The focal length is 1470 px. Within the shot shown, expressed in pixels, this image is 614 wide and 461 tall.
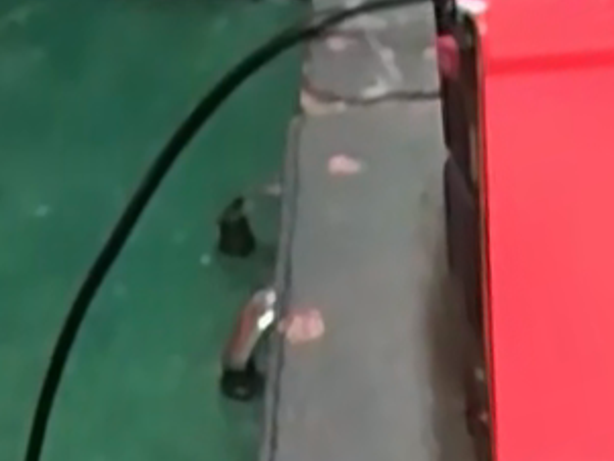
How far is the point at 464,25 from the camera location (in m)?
0.406

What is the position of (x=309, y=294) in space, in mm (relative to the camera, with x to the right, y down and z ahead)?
(1, 24, 544)

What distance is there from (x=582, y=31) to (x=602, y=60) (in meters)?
0.013

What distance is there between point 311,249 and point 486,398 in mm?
140

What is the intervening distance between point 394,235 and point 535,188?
0.567 feet

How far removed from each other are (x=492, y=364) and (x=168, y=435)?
111.0cm

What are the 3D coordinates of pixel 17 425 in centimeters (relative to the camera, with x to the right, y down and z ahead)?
(-28.8, 19.5, 149.5)

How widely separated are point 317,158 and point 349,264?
0.191 ft

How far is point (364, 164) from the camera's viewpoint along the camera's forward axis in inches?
23.80

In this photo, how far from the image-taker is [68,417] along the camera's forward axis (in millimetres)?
1578

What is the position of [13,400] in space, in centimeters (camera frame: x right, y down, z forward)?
(-29.7, 17.3, 152.0)

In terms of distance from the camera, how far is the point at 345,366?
1.710 feet

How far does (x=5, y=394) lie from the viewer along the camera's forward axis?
5.032ft

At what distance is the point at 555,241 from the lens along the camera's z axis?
0.424 metres

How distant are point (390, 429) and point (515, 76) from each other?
15.4 cm

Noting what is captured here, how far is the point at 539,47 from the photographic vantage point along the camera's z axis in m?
0.375

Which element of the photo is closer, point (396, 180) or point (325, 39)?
point (396, 180)

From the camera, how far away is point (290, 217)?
56.7 centimetres

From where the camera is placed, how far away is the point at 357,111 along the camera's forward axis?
0.647 m
